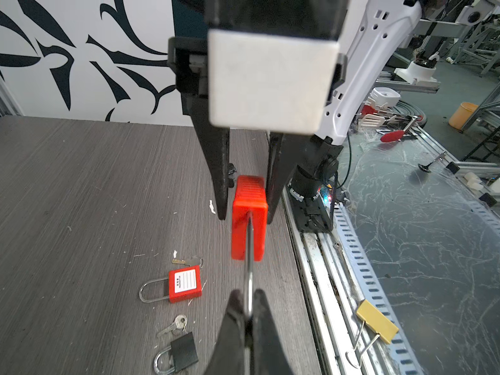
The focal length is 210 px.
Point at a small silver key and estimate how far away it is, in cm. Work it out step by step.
Pixel: (194, 261)
Endpoints: (173, 258), (203, 262)
Size in pixels = sqrt((203 - 173)**2 + (262 - 258)**2) = 30 px
Real size ~ 5.0 cm
Distance = focal length * real size / size in pixels = 210 * 5.0 / 30 = 35.0 cm
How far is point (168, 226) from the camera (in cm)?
39.8
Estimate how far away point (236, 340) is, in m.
0.07
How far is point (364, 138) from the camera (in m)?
0.68
